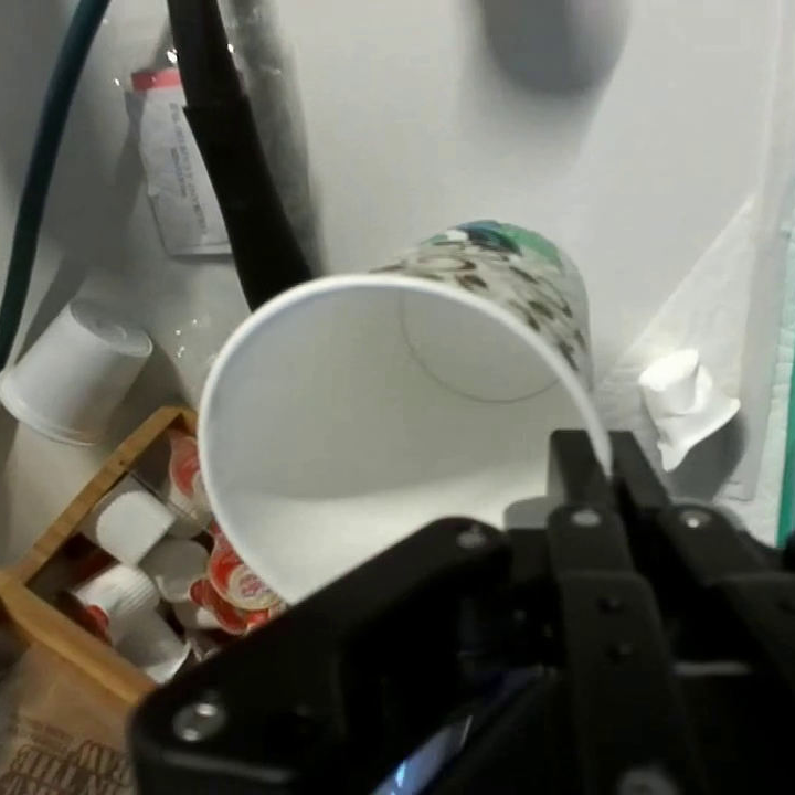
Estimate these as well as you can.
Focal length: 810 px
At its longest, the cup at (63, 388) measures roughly 6 cm.
